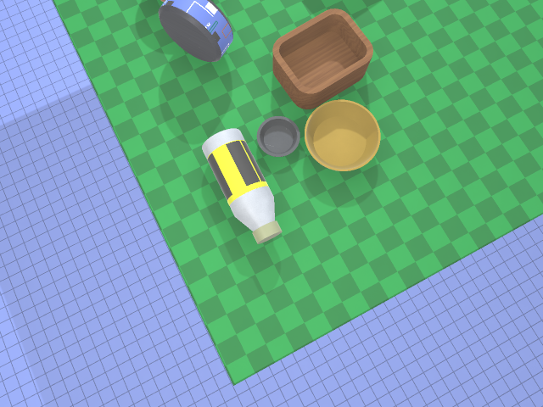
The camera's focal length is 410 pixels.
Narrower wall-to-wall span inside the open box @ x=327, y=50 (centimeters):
6.8 centimeters
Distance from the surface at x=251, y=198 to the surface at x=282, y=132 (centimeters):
10.8 centimeters
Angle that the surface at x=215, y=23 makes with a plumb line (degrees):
42 degrees
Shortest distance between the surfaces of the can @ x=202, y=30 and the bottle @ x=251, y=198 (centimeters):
9.3 centimeters
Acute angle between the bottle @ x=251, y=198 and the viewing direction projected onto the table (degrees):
26 degrees
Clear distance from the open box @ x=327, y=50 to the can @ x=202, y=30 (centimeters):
4.9 centimeters
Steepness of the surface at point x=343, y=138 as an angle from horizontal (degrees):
0 degrees
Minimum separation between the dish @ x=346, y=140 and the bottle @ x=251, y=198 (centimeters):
5.9 centimeters
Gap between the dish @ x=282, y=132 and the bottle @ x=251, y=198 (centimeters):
1.5 centimeters
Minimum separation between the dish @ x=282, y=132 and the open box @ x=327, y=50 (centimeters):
2.4 centimeters
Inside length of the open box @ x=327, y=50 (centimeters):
9.0 centimeters
